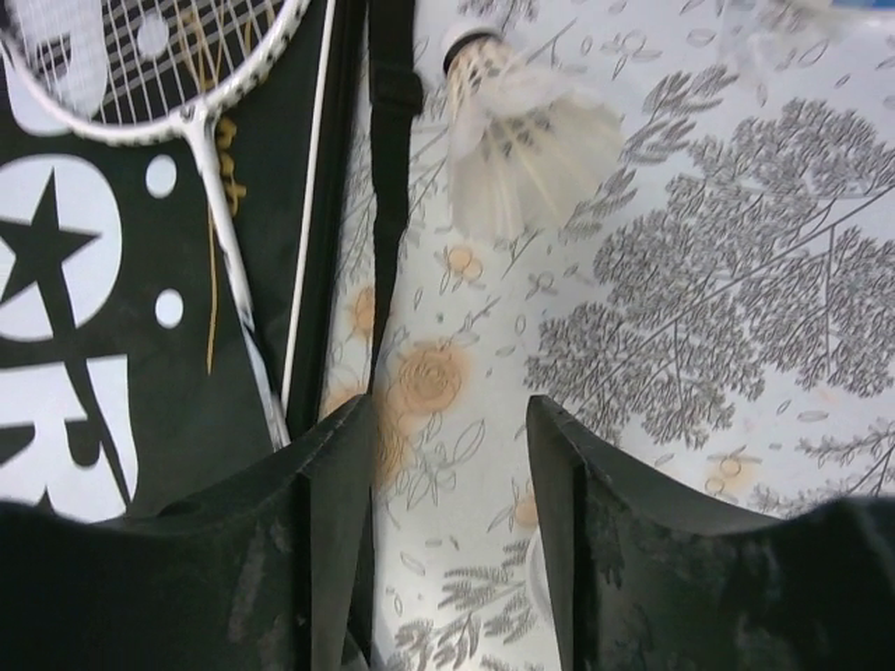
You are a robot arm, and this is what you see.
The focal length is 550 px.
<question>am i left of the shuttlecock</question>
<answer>Yes</answer>
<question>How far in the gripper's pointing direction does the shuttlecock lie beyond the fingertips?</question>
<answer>11.3 centimetres</answer>
